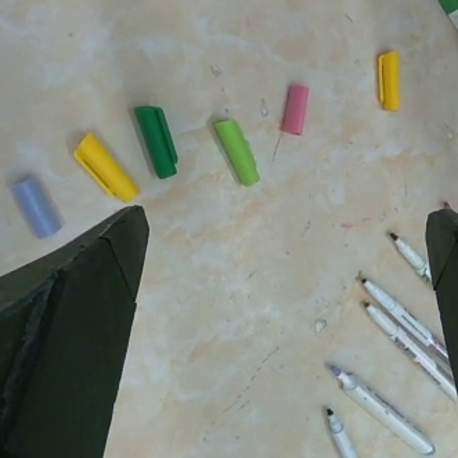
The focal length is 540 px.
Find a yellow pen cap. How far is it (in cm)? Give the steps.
Pixel: (390, 60)
Edge pixels: (389, 53), (389, 110)
Span in pixels = 110 - 53 = 57 px
Actual span: about 3.9 cm
Distance from the camera = focal length * actual span / span in pixels = 540 * 3.9 / 57 = 36.9 cm
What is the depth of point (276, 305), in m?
0.34
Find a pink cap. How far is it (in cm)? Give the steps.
Pixel: (298, 92)
Edge pixels: (291, 134), (300, 85)
Span in pixels = sqrt((300 - 291)^2 + (134 - 85)^2) = 50 px
Actual span: about 3.2 cm
Distance from the camera = focal length * actual span / span in pixels = 540 * 3.2 / 50 = 34.6 cm
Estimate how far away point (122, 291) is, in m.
0.13
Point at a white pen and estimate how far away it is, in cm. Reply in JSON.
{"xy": [353, 388], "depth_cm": 35.7}
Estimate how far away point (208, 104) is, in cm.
32.2
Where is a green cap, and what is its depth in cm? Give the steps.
Pixel: (230, 133)
Edge pixels: (224, 120), (254, 184)
Span in pixels = sqrt((254 - 224)^2 + (184 - 120)^2) = 71 px
Actual span: about 4.2 cm
Distance from the camera = focal length * actual span / span in pixels = 540 * 4.2 / 71 = 31.9 cm
